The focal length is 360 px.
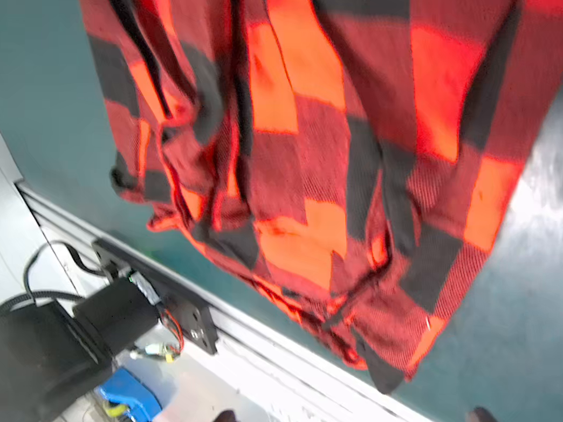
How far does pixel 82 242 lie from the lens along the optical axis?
52.3 centimetres

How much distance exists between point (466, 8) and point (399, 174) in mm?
55

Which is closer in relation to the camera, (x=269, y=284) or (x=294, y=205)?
(x=294, y=205)

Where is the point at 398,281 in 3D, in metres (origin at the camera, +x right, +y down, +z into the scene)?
(0.055, 0.031, 0.160)

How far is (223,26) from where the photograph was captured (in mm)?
152

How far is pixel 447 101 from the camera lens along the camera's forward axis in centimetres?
11.3

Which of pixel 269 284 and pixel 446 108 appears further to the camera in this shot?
pixel 269 284

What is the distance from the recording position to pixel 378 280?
167 millimetres

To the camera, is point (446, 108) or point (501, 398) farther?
point (501, 398)

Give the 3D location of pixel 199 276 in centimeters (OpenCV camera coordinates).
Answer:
(-6.7, 5.3, 32.9)

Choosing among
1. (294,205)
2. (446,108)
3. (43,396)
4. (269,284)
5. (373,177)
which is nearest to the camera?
(446,108)

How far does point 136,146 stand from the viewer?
0.828 ft

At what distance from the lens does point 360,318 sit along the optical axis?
0.612 ft

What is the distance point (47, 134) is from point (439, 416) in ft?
1.413

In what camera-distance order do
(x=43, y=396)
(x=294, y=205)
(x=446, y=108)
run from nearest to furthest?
(x=446, y=108), (x=294, y=205), (x=43, y=396)

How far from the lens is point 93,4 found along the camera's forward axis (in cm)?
20.6

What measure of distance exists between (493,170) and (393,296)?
7.6cm

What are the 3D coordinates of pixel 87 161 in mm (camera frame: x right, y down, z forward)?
(-175, -42, 374)

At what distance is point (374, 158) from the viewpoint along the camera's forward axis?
138 millimetres

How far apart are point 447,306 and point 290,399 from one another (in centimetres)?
21.7

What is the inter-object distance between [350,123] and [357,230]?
4.7 centimetres

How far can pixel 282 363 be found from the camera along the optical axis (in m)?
0.304

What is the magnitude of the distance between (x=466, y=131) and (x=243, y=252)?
154mm
